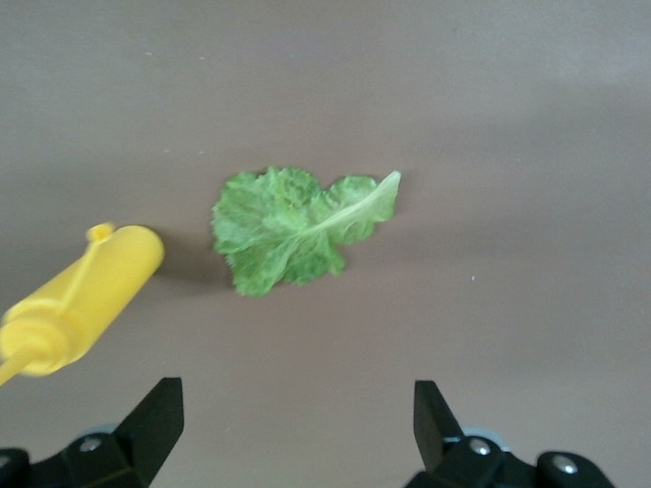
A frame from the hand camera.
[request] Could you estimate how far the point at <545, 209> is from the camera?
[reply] approx. 36.4 cm
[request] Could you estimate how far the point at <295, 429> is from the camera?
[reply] approx. 45.0 cm
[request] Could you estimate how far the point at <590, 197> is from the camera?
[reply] approx. 36.2 cm
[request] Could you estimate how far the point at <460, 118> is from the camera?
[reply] approx. 32.9 cm
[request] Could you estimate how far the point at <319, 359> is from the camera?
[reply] approx. 41.4 cm
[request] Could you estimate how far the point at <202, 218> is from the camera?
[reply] approx. 35.0 cm
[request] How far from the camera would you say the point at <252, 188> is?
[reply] approx. 32.8 cm
